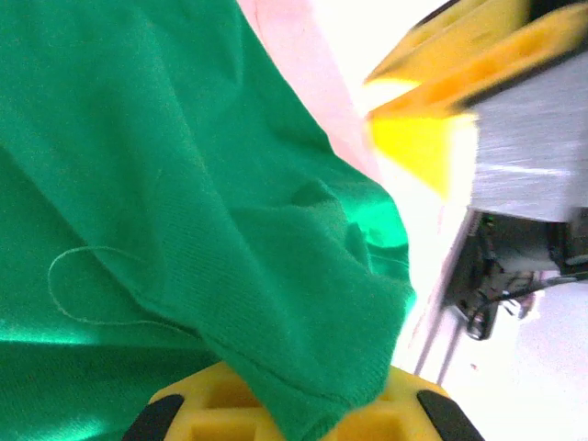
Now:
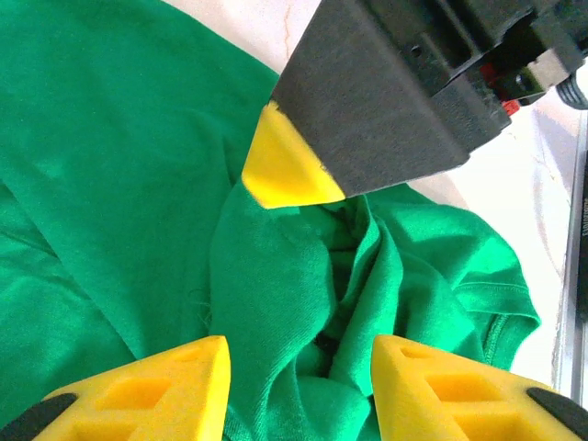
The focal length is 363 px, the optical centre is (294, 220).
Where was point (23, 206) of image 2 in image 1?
out of view
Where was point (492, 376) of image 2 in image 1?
on the gripper
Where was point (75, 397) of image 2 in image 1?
on the gripper
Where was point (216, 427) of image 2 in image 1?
on the gripper
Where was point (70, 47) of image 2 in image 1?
out of view
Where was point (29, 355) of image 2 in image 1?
out of view
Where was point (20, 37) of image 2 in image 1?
out of view
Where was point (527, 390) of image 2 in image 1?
on the gripper
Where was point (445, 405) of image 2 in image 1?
on the gripper
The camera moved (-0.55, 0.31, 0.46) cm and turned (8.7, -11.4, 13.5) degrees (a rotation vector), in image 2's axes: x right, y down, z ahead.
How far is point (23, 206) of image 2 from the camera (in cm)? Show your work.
Same point in image 1: out of view, so can't triangulate
Estimated depth ≈ 17.9 cm
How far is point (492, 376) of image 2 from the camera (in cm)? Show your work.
Same point in image 1: it moves with the camera, so can't triangulate
Estimated depth ≈ 6.8 cm
